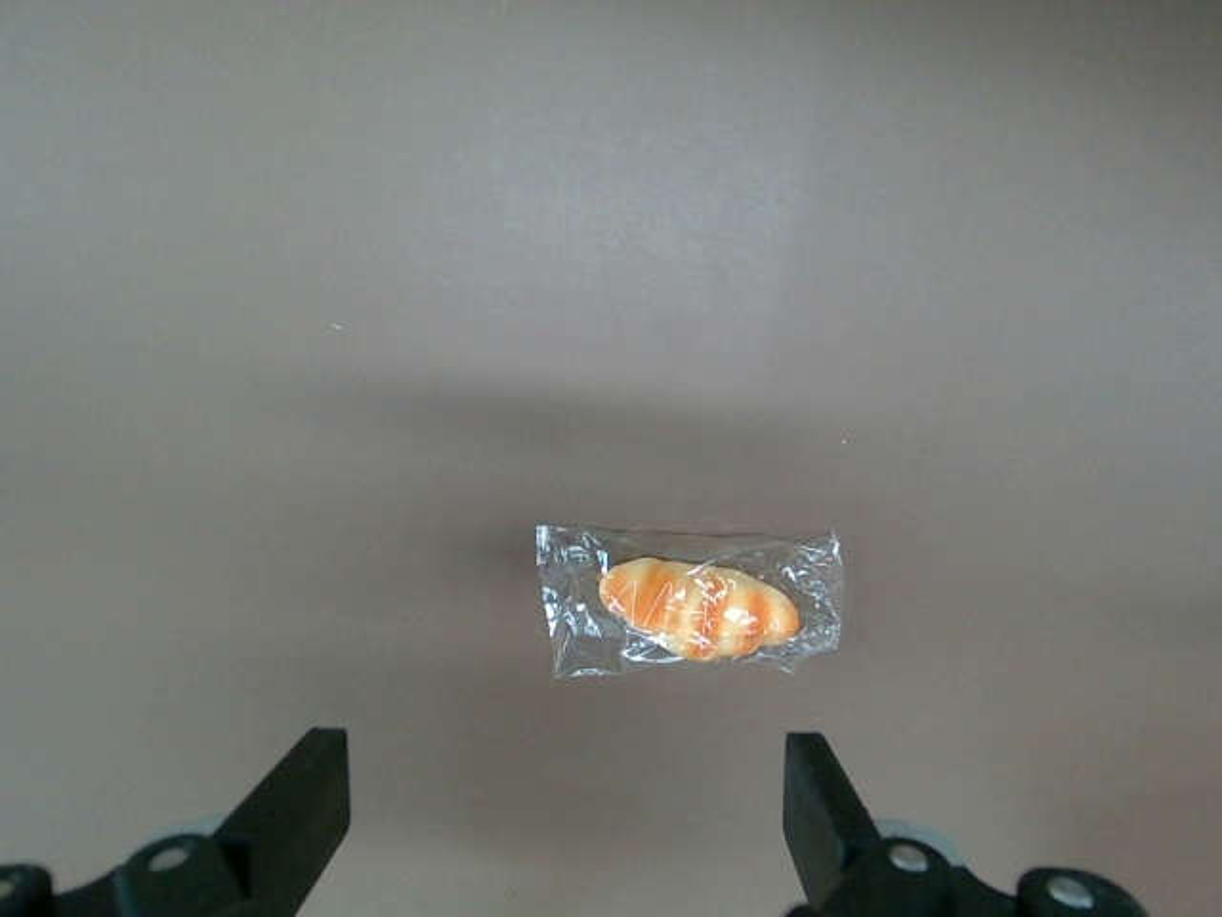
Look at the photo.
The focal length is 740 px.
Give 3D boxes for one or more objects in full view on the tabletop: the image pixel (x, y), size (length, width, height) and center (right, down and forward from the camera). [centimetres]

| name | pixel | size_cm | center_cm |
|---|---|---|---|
| plastic wrapped bread | [615, 602] | [19.7, 10.6, 3.6] | [5.4, 9.4, 48.3] |

